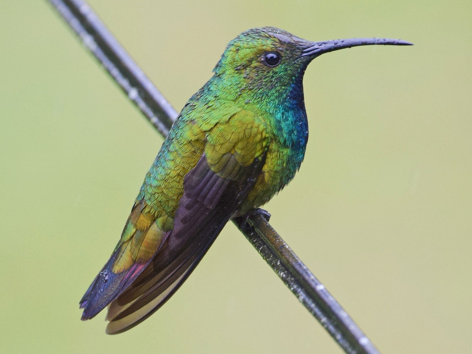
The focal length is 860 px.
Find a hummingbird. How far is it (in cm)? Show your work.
Location: (212, 170)
Endpoints: (108, 331), (306, 41)
Span in pixels = √((306 - 108)² + (331 - 41)²) = 351 px
Real span ≈ 8.2 cm
Distance = focal length · real span / span in pixels = 860 · 8.2 / 351 = 20.1 cm
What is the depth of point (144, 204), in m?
0.204
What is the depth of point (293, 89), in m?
0.205
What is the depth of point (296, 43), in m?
0.199
